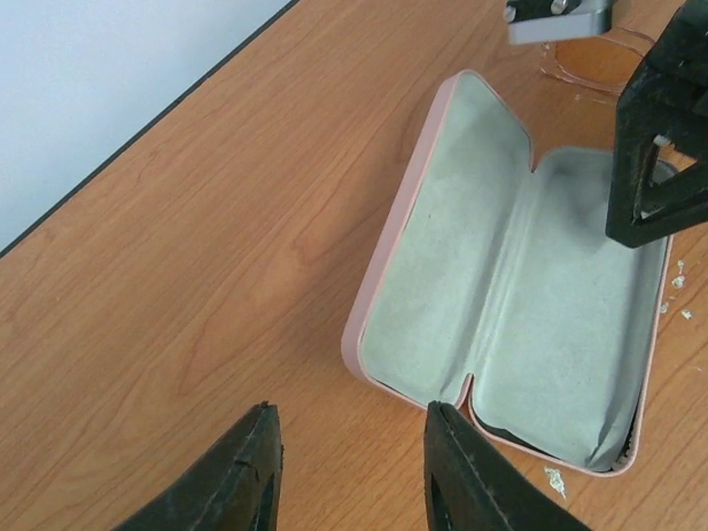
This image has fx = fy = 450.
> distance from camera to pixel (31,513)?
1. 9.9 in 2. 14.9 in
1.
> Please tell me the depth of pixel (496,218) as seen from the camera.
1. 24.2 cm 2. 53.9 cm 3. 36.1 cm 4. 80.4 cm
1.
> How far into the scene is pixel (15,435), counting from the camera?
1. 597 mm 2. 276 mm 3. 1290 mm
2.
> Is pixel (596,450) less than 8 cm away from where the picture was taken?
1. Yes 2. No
2.
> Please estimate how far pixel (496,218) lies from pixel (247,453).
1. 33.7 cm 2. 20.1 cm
2.
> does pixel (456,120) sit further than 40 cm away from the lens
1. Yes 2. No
2.
